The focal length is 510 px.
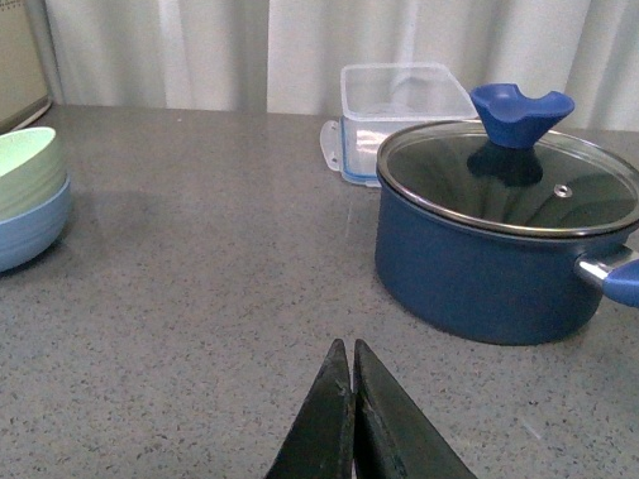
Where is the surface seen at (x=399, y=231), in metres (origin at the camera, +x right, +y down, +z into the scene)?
(0.051, -0.005, 0.327)

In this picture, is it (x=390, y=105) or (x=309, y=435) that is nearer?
(x=309, y=435)

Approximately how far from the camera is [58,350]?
1.005 feet

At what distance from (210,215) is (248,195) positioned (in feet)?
0.17

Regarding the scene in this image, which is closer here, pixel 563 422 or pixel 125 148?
pixel 563 422

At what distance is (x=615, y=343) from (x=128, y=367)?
305 millimetres

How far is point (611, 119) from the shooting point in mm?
695

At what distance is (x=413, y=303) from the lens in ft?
1.11

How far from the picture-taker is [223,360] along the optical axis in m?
0.30

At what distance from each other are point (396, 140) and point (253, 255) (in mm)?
142

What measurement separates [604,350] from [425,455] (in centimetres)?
30.4

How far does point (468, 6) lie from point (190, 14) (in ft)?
1.16

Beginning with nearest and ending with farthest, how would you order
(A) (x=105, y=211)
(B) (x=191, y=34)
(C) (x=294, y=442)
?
(C) (x=294, y=442) → (A) (x=105, y=211) → (B) (x=191, y=34)

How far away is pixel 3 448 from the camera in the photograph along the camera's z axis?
0.25m

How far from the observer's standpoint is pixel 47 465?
24.0cm

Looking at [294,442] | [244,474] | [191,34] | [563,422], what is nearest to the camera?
[294,442]

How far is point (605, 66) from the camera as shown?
2.182ft

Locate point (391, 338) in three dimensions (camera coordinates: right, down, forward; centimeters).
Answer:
(4.6, 6.3, 32.5)

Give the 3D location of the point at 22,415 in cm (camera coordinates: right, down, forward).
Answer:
(-16.2, 9.6, 26.4)

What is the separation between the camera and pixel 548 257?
10.98 inches

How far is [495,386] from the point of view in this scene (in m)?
0.29

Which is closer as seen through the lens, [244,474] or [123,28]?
[244,474]

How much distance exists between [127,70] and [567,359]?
2.217ft
